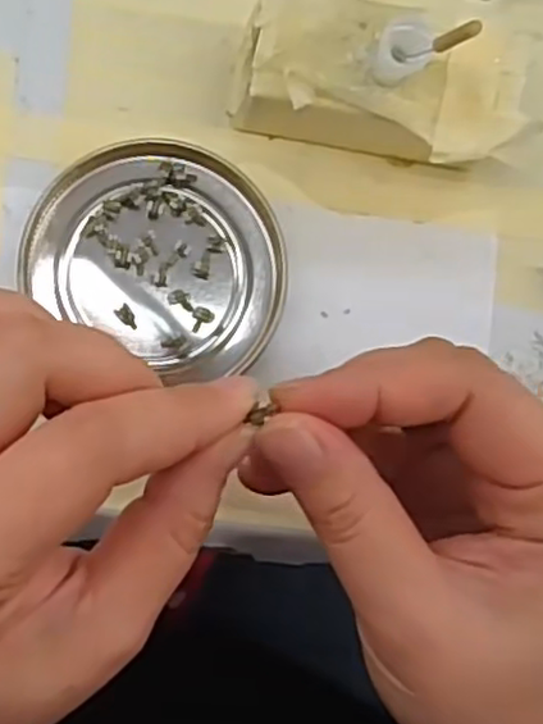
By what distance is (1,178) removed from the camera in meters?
0.26

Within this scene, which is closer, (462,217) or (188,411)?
(188,411)

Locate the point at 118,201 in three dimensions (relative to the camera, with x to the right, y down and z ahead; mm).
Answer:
(-48, -50, 262)

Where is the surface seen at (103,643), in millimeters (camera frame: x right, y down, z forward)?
(-37, 61, 183)

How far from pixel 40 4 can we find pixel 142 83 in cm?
4.1

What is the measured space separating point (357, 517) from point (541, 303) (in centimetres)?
12.5

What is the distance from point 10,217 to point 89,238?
25 millimetres

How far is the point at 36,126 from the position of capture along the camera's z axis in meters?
0.26

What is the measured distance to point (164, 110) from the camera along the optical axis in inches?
10.57

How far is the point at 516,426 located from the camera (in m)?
0.19

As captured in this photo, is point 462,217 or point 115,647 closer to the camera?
point 115,647

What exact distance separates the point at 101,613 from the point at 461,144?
0.16 m

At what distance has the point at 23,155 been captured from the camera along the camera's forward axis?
0.852 ft

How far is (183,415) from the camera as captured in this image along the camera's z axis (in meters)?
0.18

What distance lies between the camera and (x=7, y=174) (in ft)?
0.85

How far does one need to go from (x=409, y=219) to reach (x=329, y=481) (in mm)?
117

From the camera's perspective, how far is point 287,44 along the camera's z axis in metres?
0.24

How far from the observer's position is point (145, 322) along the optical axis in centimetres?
26.2

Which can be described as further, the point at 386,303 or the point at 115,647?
the point at 386,303

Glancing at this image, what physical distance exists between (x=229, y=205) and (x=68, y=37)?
0.241 ft

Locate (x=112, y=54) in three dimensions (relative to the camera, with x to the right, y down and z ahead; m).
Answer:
(-0.051, -0.097, 0.265)
